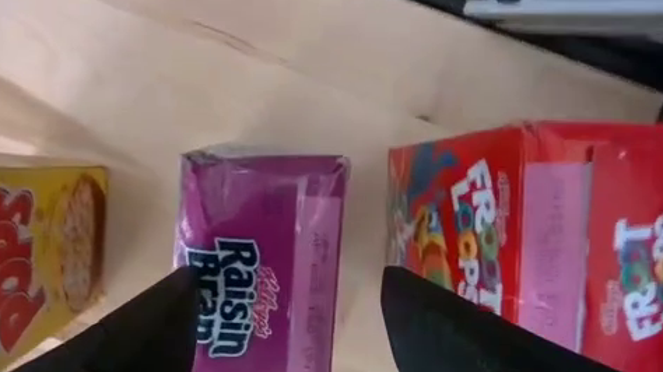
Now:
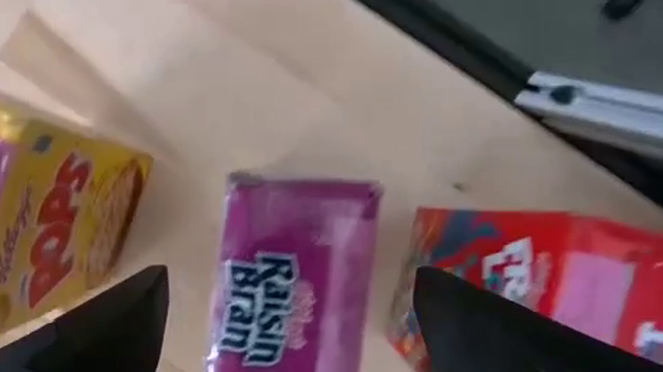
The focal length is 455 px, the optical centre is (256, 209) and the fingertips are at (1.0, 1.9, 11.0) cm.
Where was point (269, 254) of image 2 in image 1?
[228, 240]
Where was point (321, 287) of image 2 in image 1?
[285, 272]
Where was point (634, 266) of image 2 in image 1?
[591, 164]
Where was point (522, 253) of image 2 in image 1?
[483, 177]
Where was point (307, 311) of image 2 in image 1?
[272, 297]
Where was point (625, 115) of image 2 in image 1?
out of view
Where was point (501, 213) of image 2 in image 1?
[456, 139]
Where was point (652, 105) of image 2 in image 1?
out of view
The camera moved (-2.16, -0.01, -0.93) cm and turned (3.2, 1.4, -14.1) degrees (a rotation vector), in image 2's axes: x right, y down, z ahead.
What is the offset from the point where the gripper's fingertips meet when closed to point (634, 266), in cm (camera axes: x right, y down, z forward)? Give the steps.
Same point in image 1: (591, 164)
Lens distortion: small
Without the rotation = (591, 164) rotated by (-3.2, -1.4, 14.1) degrees = (572, 270)
Disparity in x = 572 - 634 = -62 px
Pixels from centre = 572 - 256 = 316 px
Depth = (focal length * move right - pixels from centre * move ahead) / disparity = (455 * (-2.16) - 316 * (-0.93)) / (-62) = (-982.8 - (-293.88)) / (-62) = -688.92 / (-62) = 11.1 cm
Right of the camera ~ 9.4 cm
Down from the camera ~ 1.4 cm
Offset = (right, down, depth) - fingertips = (9.4, 1.4, 11.1) - (1.0, 1.9, 11.0) = (8.4, -0.5, 0.1) cm
Would the fingertips close on that exact spot? no
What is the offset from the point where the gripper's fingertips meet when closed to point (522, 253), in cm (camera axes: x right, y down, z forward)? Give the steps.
Same point in image 1: (483, 177)
Lens distortion: small
Without the rotation = (483, 177) rotated by (-3.2, -1.4, 14.1) degrees = (467, 257)
Disparity in x = 467 - 522 = -55 px
Pixels from centre = 467 - 256 = 211 px
Depth = (focal length * move right - pixels from centre * move ahead) / disparity = (455 * (-2.16) - 211 * (-0.93)) / (-55) = (-982.8 - (-196.23)) / (-55) = -786.57 / (-55) = 14.3 cm
Right of the camera = (x - centre x) * depth / focal length = (522 - 256) * 14.3 / 455 = 8.4 cm
Down from the camera = (y - centre y) * depth / focal length = (253 - 209) * 14.3 / 455 = 1.4 cm
Offset = (right, down, depth) - fingertips = (8.4, 1.4, 14.3) - (1.0, 1.9, 11.0) = (7.4, -0.5, 3.3) cm
Would the fingertips close on that exact spot? no
